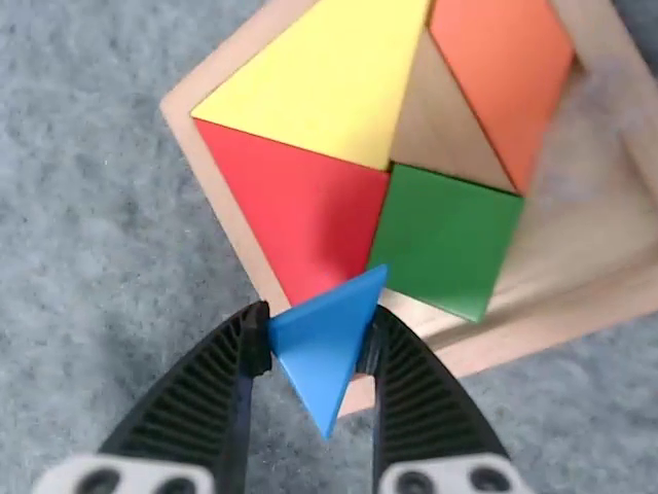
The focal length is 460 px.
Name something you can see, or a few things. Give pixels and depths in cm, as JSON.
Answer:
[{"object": "red triangle", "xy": [308, 211], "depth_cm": 14.2}, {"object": "blue triangle", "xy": [323, 355], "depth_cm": 11.7}, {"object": "square wooden tray", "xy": [515, 334], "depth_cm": 12.5}, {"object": "green square", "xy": [448, 236], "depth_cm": 12.6}, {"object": "yellow triangle", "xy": [330, 89], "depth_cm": 13.1}]

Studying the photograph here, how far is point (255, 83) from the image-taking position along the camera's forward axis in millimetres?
141

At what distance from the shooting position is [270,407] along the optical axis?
0.171 m

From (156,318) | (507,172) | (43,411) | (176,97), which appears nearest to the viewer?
(507,172)

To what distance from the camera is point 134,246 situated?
0.591 feet

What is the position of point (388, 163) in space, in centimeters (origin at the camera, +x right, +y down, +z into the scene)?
(1.4, -2.4, 13.0)

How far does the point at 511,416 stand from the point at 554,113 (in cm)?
8.6

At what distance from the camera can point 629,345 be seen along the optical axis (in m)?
0.122

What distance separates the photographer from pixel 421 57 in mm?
121

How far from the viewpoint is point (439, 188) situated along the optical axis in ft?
0.407

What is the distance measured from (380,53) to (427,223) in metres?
0.047

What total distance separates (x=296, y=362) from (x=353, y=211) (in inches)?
1.82

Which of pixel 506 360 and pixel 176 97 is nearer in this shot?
pixel 506 360

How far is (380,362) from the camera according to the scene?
0.353 ft

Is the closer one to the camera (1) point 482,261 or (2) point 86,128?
(1) point 482,261

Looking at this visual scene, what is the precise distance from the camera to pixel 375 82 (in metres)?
0.126

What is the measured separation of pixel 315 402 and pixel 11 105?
7.01 inches

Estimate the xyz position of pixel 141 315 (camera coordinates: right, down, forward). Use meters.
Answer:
(-0.079, 0.027, 0.185)
